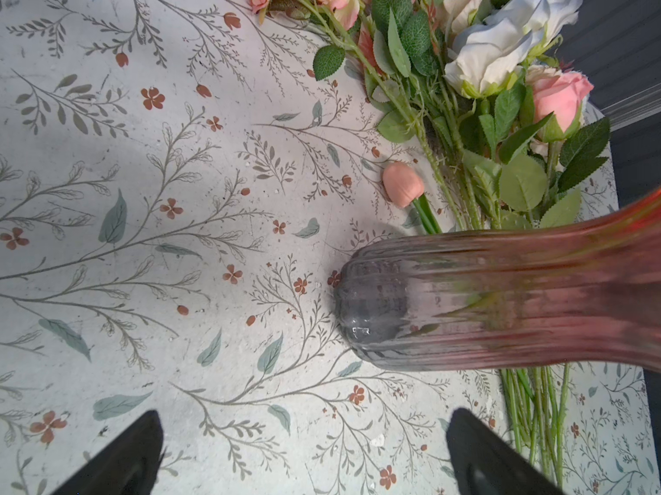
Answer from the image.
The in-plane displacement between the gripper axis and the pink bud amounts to 3.8 inches to the right and 1.0 inches up.
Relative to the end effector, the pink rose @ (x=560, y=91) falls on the right.
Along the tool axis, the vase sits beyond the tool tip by 1.3 inches.
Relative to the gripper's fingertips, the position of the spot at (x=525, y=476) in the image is lower.
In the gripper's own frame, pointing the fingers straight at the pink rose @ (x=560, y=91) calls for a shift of 10.0 inches to the right and 3.9 inches up.
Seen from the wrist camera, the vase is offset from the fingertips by 4.6 inches to the right.
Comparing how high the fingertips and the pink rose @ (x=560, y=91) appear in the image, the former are lower.
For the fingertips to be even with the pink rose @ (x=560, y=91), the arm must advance 10.2 inches.
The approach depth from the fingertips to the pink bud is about 8.6 inches.
